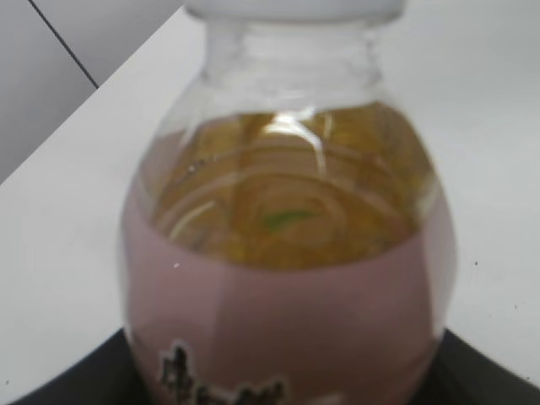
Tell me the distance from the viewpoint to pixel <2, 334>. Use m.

0.285 m.

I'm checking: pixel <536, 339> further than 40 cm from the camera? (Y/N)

N.

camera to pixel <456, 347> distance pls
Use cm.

8.3 cm.

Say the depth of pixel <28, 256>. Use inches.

12.9 in.

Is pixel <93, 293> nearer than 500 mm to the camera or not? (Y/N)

Y.

